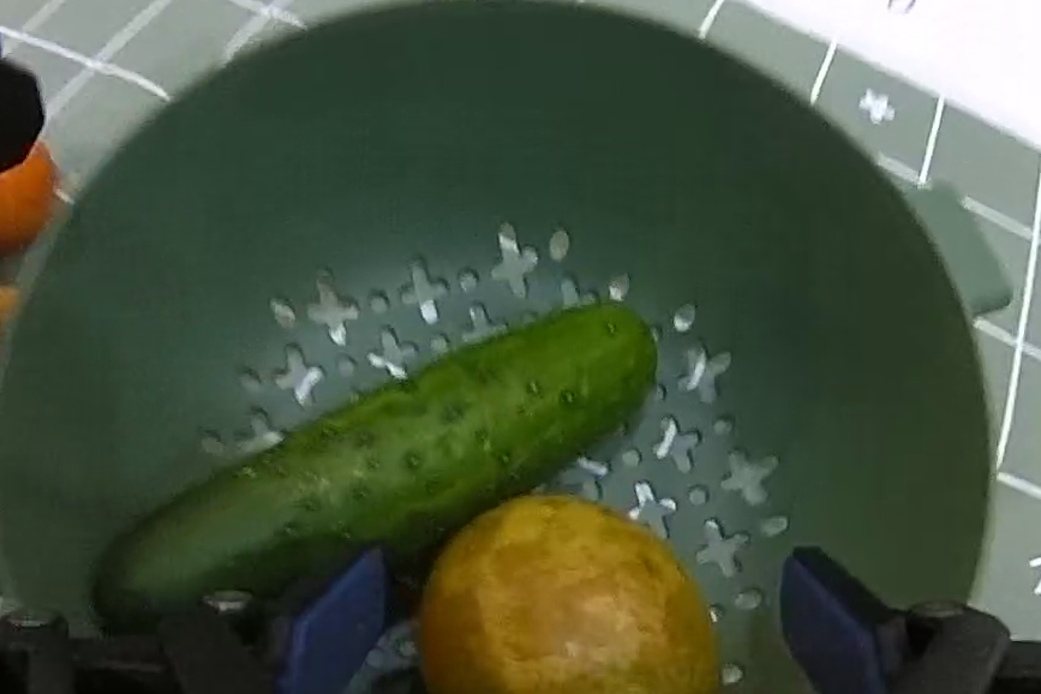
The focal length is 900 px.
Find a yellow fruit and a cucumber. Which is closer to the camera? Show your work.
Yellow fruit: at (569, 658), depth ≈ 15.4 cm
Cucumber: at (416, 458), depth ≈ 17.8 cm
Comparison: 15.4 < 17.8
Closer to the camera: yellow fruit
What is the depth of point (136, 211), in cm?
17.9
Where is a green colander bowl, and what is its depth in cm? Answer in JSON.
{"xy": [395, 180], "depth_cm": 23.2}
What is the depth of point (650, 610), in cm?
16.1
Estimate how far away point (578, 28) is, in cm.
20.7
